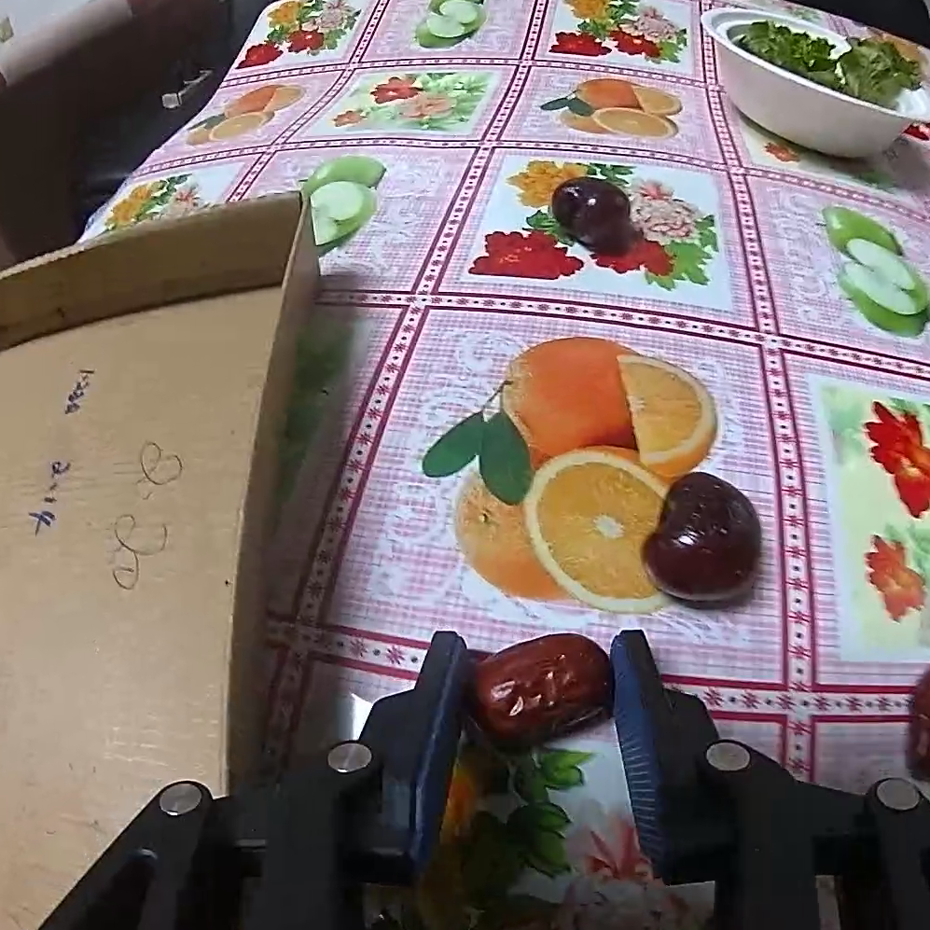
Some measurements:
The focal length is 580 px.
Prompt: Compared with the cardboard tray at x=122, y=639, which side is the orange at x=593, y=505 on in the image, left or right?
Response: Right.

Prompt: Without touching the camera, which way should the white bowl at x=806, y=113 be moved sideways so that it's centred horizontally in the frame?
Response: Left.

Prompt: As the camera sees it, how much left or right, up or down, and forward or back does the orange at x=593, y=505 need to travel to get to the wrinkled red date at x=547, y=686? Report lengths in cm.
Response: Left: 1 cm / down: 4 cm / back: 4 cm.

